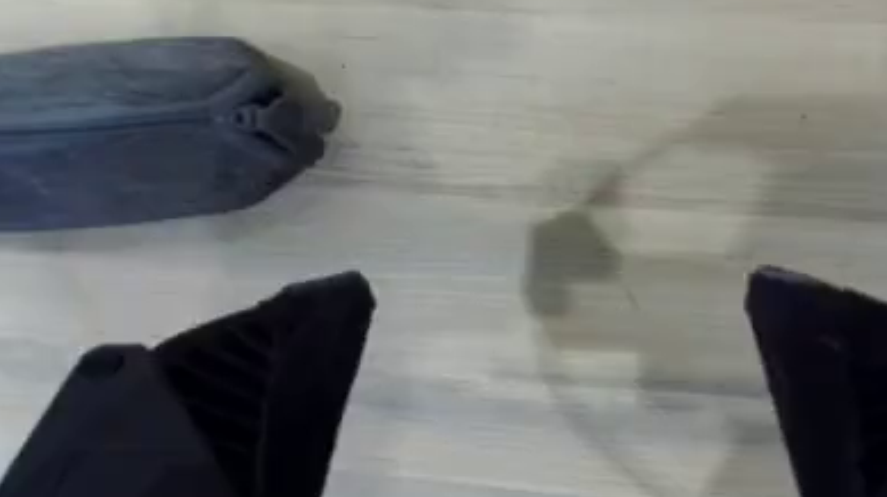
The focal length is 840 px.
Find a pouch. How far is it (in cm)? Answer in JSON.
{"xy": [128, 131], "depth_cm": 34.6}
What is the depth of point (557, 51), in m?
0.401
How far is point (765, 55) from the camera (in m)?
0.390
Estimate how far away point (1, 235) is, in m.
0.445
